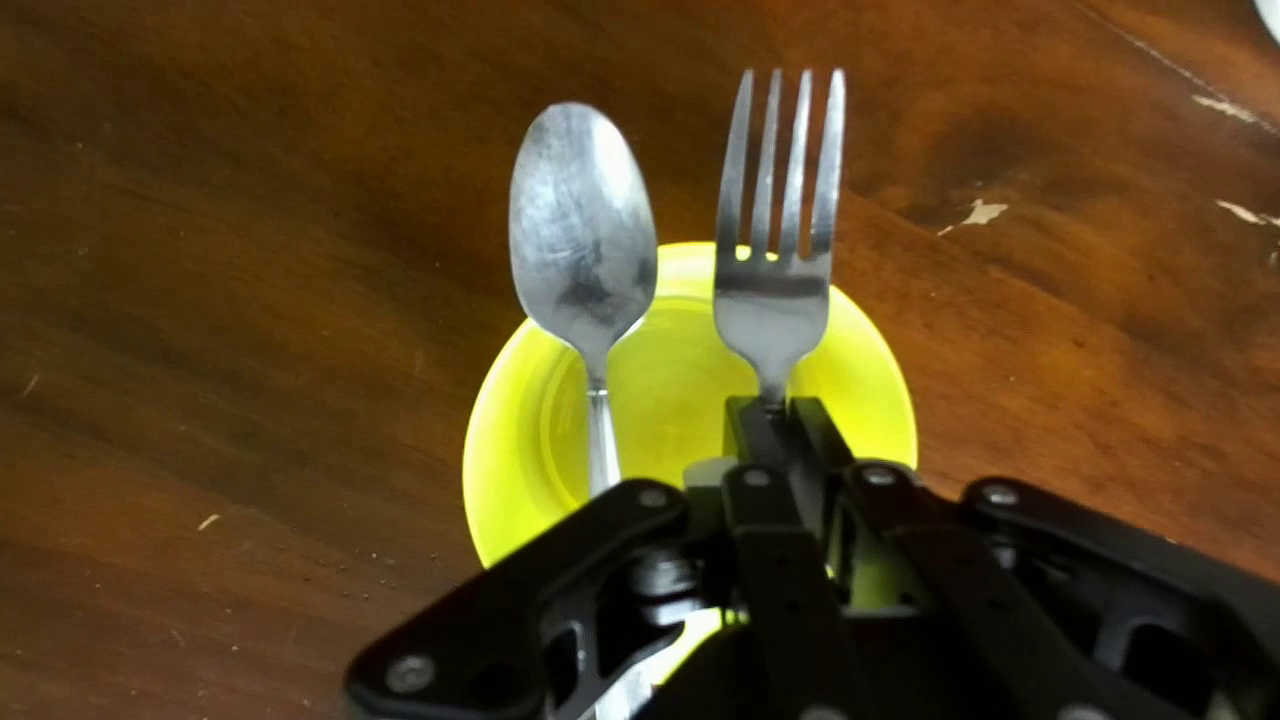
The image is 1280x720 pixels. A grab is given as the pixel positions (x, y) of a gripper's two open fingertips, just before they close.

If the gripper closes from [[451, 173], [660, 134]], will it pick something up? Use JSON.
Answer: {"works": true}

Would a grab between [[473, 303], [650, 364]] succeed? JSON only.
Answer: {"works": true}

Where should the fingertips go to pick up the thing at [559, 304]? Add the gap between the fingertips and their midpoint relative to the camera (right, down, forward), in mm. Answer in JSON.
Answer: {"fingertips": [[459, 284], [667, 342]], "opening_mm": 56, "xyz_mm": [-21, -13, 191]}

